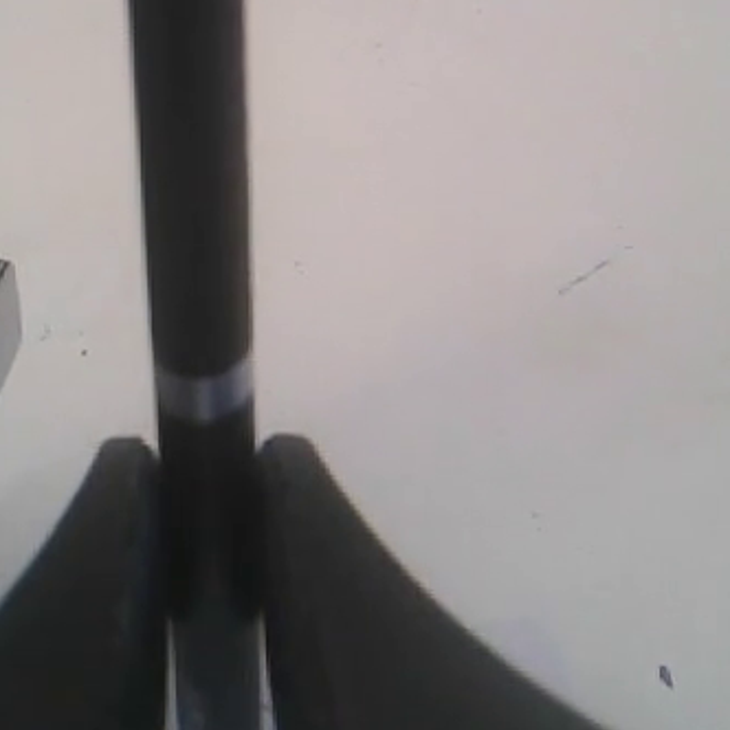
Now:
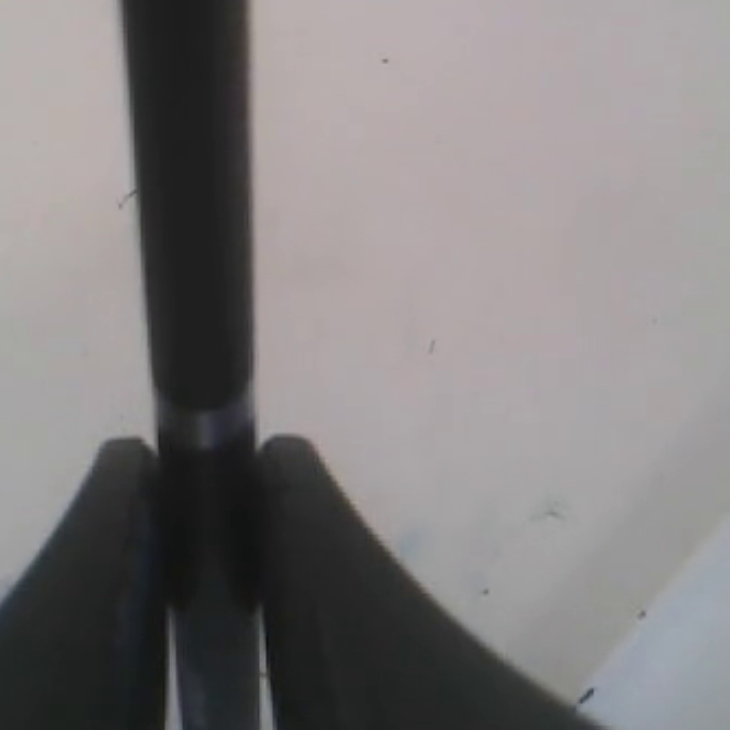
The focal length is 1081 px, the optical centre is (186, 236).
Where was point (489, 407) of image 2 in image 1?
out of view
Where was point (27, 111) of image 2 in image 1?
[474, 162]
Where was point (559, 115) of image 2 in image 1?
out of view
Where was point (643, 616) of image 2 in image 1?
out of view
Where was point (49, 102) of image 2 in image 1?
[499, 158]
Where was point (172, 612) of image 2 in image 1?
on the gripper
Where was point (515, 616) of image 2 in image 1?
out of view
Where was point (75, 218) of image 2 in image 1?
[513, 277]
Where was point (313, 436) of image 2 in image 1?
out of view
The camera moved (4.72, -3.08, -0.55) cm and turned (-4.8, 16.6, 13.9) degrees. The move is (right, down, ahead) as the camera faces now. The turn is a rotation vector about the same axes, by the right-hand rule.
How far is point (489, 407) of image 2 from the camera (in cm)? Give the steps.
Match in image 1: out of view, so can't triangulate
Depth by eye ≈ 38.1 cm
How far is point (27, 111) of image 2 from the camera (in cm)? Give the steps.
Match in image 1: (474, 162)
Lens distortion: small
With the camera's turn undone = (474, 162) rotated by (4.8, -16.6, -13.9) degrees = (122, 46)
Disparity in x = 122 - 27 = 95 px
Pixels from centre = 122 - 186 = -64 px
Depth = (focal length * move right - pixels from centre * move ahead) / disparity = (1081 * 4.72 - (-64) * (-0.55)) / 95 = (5102.32 - 35.2) / 95 = 5067.12 / 95 = 53.3 cm
